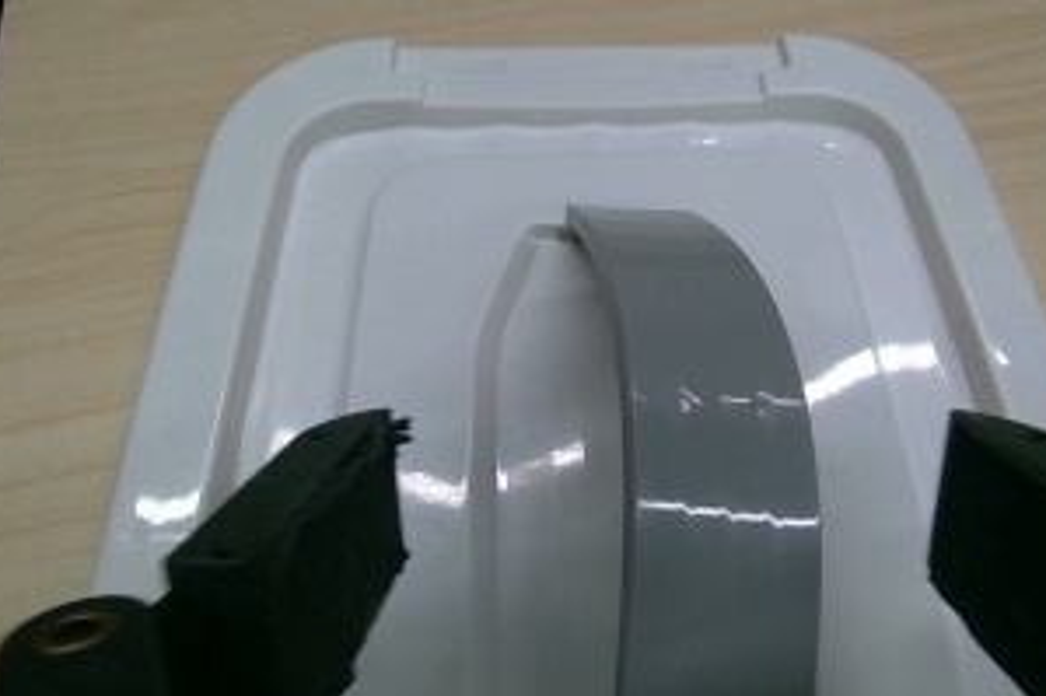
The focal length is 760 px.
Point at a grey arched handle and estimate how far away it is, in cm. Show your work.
Position in the image: (722, 606)
Opposite edges: (627, 525), (816, 515)
Size in the image = sqrt((816 - 627)^2 + (525 - 515)^2) = 189 px
True size ≈ 2.4 cm
Depth = focal length * true size / size in the image = 760 * 2.4 / 189 = 9.7 cm
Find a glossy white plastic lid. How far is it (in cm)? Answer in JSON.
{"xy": [400, 159], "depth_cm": 17.1}
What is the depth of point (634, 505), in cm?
9.1
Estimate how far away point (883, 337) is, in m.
0.155
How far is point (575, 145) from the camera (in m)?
0.175
